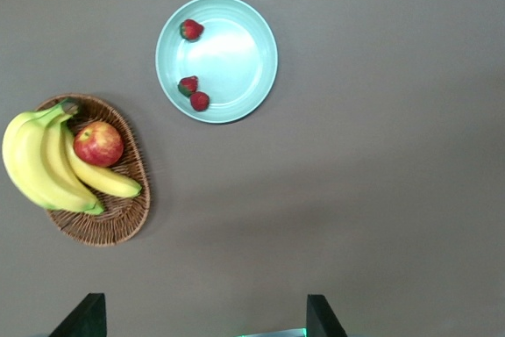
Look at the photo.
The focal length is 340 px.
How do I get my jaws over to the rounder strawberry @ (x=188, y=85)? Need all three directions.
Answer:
Move the gripper 5.7 cm to the left, 17.0 cm up and 40.7 cm forward.
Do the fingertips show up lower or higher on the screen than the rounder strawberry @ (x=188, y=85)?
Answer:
The fingertips are lower in the 2D image.
